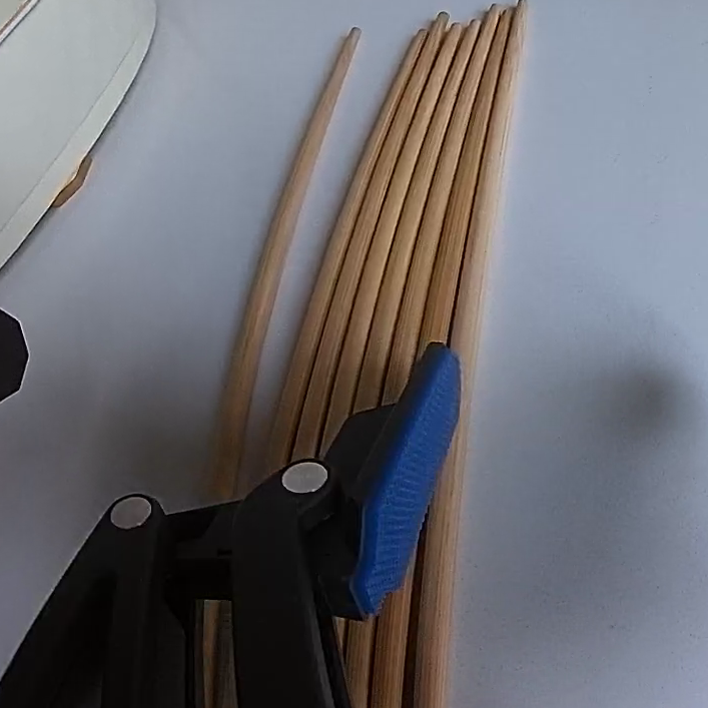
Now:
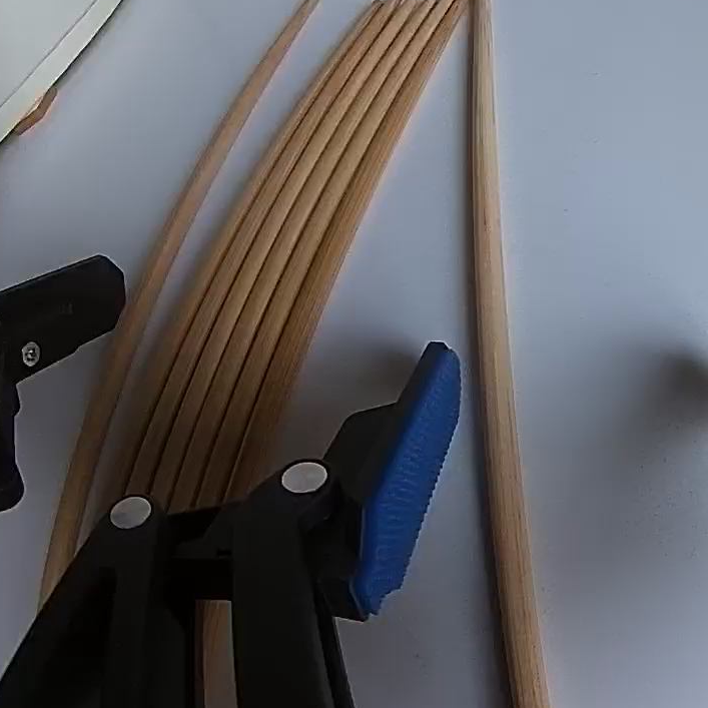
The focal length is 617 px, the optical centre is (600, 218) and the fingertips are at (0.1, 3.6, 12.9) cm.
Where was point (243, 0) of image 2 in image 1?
[278, 45]
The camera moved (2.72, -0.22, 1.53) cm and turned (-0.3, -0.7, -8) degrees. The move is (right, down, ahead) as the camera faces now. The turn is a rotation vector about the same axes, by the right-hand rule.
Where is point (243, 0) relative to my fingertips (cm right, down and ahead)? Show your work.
In image 1: (278, 45)
Lens distortion: too large to triangulate
Depth by eye ≈ 21.6 cm
Right of the camera ≈ -15.0 cm
Down from the camera ≈ -9.2 cm
From the fingertips = (right, down, depth) - fingertips = (-15.0, -9.2, 21.6) - (0.1, 3.6, 12.9) = (-15.1, -12.8, 8.7) cm
Between the fingers? no
